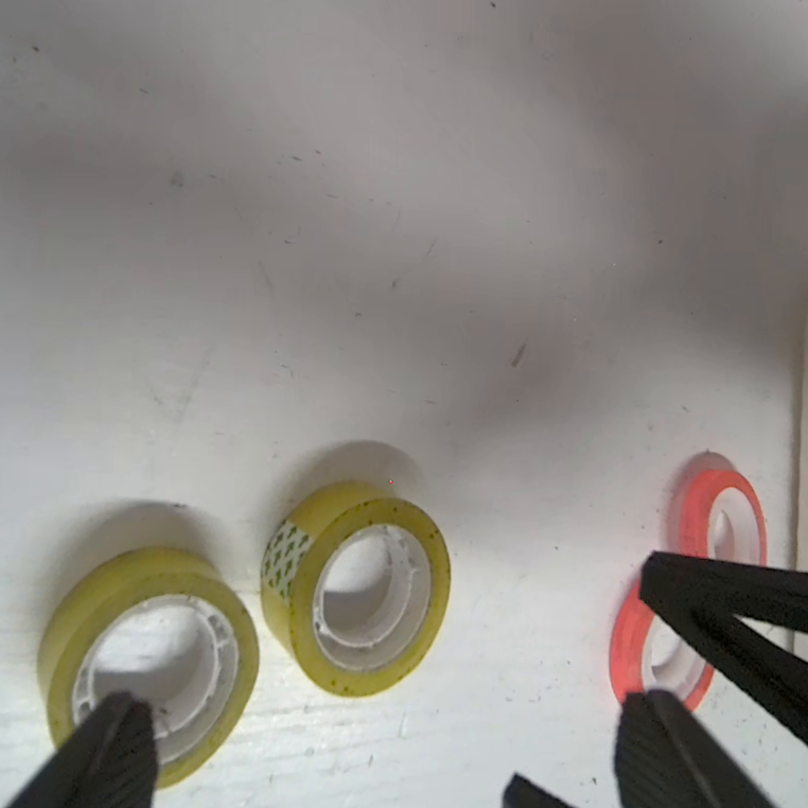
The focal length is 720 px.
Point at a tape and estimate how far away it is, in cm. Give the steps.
Position in the image: (356, 538)
Edge pixels: (288, 517), (425, 654)
Size in the image = sqrt((425 - 288)^2 + (654 - 517)^2) = 194 px
Physical size: about 5.1 cm
Depth = focal length * physical size / size in the image = 720 * 5.1 / 194 = 18.9 cm
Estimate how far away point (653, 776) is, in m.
0.09
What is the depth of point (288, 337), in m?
0.19
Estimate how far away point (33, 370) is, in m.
0.16
